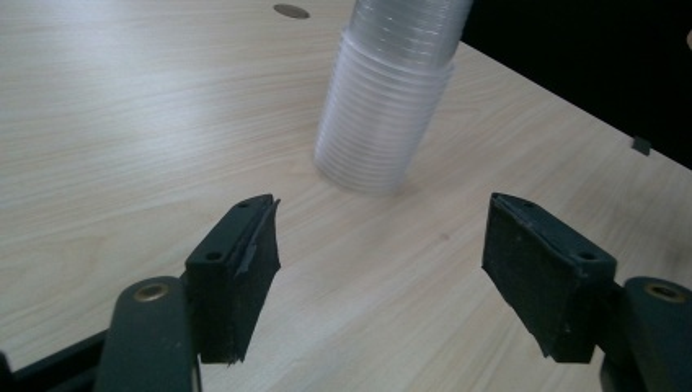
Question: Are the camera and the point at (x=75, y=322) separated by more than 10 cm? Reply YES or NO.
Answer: YES

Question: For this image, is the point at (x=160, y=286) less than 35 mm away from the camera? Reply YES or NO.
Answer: NO

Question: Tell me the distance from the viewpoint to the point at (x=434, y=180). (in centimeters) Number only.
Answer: 28.1

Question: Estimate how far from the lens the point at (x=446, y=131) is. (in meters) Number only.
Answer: 0.344

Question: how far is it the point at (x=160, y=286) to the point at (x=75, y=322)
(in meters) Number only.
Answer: 0.116

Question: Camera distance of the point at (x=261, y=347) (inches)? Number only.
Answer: 6.2

